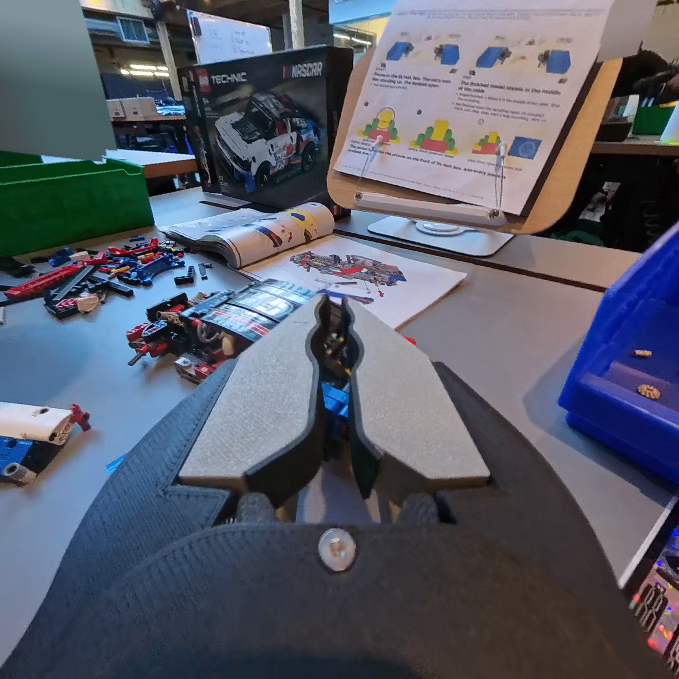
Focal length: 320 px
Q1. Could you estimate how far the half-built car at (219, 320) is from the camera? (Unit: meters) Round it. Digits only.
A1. 0.22

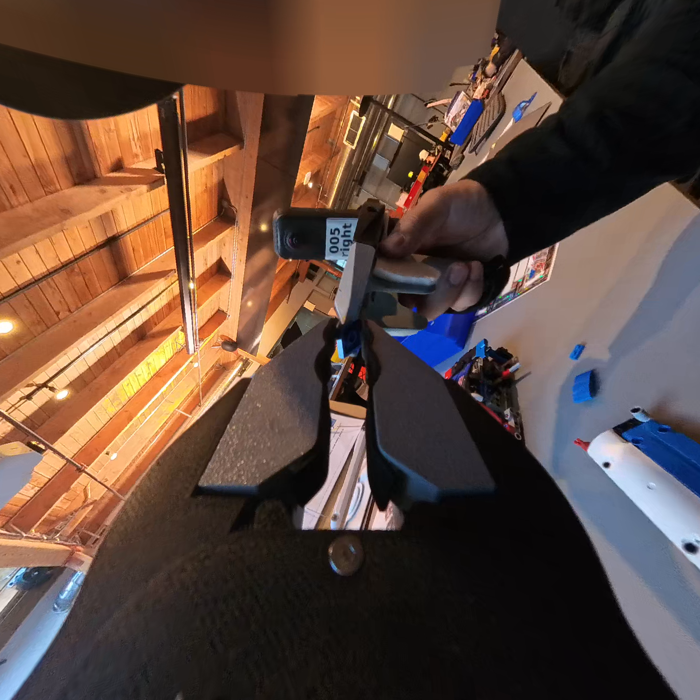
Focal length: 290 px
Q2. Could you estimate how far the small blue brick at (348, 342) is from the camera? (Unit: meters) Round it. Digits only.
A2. 0.15

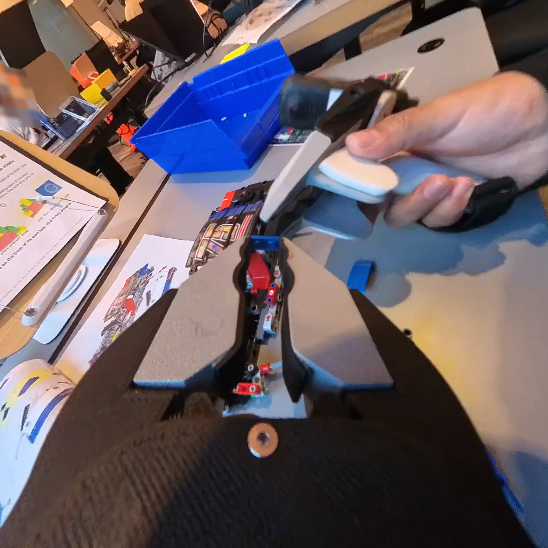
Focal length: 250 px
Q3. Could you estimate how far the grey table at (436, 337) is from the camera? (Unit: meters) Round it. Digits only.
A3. 0.19

